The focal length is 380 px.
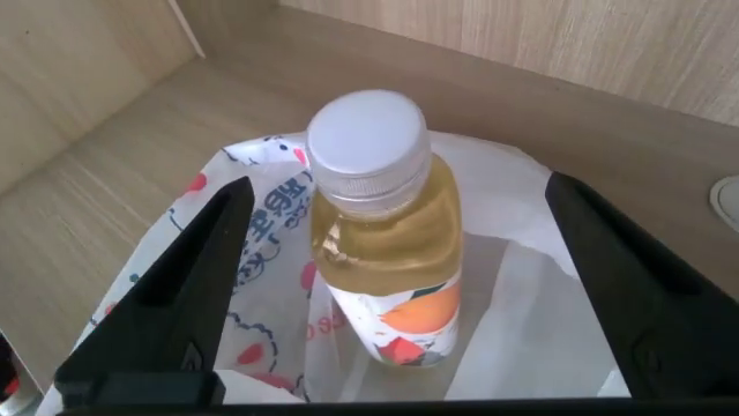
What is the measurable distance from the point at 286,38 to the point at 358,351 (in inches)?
16.76

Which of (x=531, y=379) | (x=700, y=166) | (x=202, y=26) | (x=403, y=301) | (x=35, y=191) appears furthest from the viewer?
(x=202, y=26)

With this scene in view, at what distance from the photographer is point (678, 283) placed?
0.252 feet

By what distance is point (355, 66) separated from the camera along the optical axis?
452mm

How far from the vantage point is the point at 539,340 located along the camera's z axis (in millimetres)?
217

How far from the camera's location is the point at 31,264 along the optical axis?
1.077 ft

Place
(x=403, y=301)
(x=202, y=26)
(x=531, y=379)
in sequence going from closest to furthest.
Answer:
(x=403, y=301)
(x=531, y=379)
(x=202, y=26)

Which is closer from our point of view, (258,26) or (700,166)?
(700,166)

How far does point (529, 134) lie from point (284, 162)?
0.752 ft

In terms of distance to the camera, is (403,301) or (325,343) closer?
(403,301)

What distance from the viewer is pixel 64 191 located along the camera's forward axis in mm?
379

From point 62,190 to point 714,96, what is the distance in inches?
23.65

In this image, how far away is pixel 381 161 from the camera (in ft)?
0.368

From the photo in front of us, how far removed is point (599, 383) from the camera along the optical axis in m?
0.183

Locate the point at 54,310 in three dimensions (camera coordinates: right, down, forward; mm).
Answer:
(-246, 83, 297)

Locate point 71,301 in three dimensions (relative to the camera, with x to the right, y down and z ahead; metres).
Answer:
(-0.236, 0.077, 0.301)

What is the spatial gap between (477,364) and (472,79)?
12.04 inches

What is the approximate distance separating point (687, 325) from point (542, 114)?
0.341 meters

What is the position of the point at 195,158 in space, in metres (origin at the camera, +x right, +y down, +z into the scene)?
(-0.173, -0.047, 0.384)

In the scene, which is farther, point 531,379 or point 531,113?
point 531,113

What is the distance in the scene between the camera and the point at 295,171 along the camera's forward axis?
0.282m

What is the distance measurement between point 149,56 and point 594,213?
20.06 inches

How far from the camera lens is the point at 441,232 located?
0.447ft
